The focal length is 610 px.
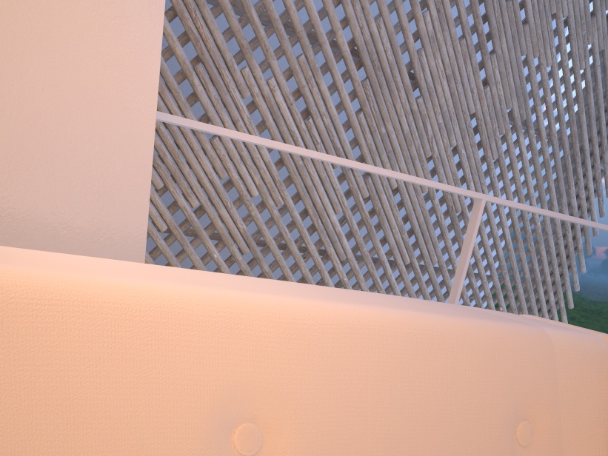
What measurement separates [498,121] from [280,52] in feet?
4.20

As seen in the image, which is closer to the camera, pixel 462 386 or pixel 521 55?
pixel 462 386

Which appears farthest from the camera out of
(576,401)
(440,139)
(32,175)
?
(440,139)

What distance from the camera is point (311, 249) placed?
285 cm

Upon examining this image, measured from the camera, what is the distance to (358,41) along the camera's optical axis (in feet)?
9.46

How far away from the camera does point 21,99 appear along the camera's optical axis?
0.63 meters

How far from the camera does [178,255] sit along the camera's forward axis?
254 centimetres

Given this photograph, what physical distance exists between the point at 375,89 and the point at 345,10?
304 mm

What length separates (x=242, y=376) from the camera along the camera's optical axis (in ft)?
1.12

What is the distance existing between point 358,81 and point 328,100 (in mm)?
165

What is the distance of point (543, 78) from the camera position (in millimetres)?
3621

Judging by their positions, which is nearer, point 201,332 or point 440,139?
point 201,332

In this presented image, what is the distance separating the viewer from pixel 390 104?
9.90ft

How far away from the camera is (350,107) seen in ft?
9.48

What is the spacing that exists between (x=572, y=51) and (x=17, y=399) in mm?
3865

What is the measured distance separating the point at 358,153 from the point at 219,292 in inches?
163

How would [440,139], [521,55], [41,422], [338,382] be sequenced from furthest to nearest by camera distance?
1. [521,55]
2. [440,139]
3. [338,382]
4. [41,422]

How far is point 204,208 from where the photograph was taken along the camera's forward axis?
8.31 feet

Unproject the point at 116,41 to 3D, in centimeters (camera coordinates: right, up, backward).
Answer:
(-18, 16, -68)

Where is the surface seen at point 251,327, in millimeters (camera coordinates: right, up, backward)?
(-29, -53, -352)

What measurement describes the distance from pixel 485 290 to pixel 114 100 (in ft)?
10.6

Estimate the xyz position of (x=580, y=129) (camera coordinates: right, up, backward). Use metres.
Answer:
(1.53, 0.48, -3.91)

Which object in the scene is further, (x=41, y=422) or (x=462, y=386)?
(x=462, y=386)
